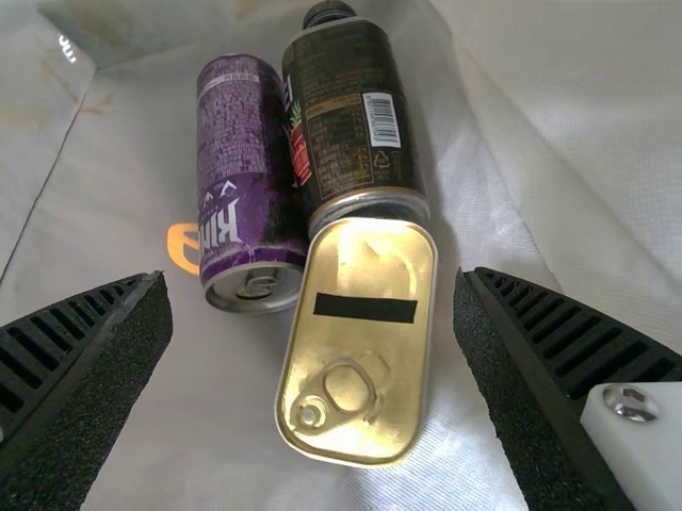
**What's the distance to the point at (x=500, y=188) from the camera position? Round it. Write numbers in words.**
twenty-four centimetres

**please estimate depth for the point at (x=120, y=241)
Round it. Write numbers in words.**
twenty-seven centimetres

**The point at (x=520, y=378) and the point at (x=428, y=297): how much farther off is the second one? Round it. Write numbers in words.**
nine centimetres

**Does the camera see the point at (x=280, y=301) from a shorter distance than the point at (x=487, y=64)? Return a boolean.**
true

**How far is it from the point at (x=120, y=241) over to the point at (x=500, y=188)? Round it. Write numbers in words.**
twenty-four centimetres

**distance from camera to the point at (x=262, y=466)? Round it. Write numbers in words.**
nineteen centimetres

